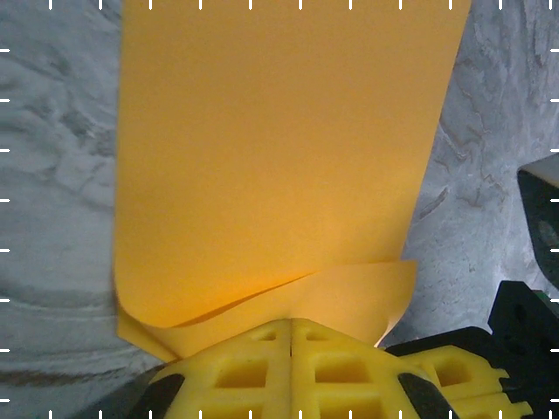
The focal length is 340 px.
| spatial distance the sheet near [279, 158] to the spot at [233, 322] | 3.8 centimetres |
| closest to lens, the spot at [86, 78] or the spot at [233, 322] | The spot at [86, 78] |
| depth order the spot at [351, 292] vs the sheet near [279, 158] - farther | The spot at [351, 292] |
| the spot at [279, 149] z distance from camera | 7.5 centimetres |
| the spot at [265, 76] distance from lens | 6.8 centimetres |
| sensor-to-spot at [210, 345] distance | 7.4 centimetres |
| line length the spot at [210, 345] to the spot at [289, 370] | 1.9 centimetres |
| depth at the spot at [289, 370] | 6.5 centimetres |
